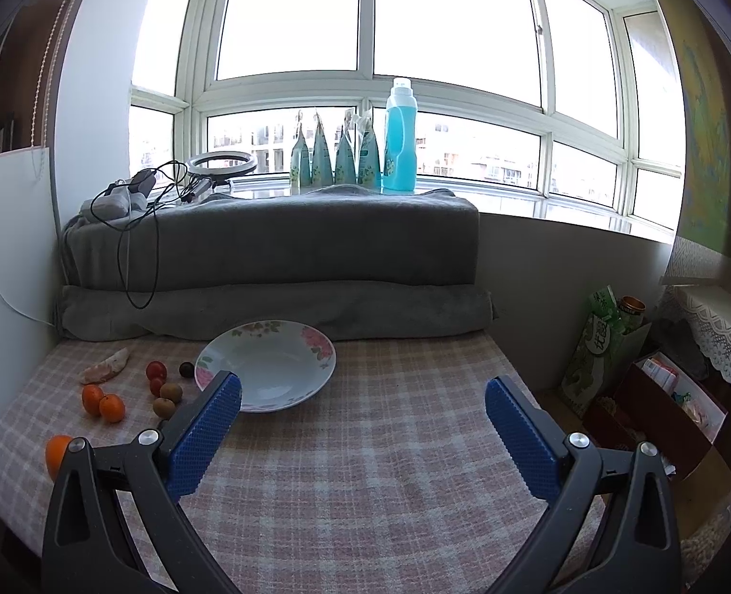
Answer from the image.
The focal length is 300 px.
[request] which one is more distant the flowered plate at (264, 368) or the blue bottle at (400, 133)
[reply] Between the flowered plate at (264, 368) and the blue bottle at (400, 133), the more distant from the lens is the blue bottle.
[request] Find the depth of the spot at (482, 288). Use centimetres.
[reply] The spot at (482, 288) appears at a camera distance of 45.6 cm.
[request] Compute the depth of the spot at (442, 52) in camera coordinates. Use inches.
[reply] From the viewpoint of this photo, the spot at (442, 52) is 36.3 in away.
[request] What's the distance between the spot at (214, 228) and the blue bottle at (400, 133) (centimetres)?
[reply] The segment joining the spot at (214, 228) and the blue bottle at (400, 133) has a length of 50.1 cm.
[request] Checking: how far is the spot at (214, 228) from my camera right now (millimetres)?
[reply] The spot at (214, 228) appears at a camera distance of 405 mm.
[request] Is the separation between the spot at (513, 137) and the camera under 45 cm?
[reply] No.
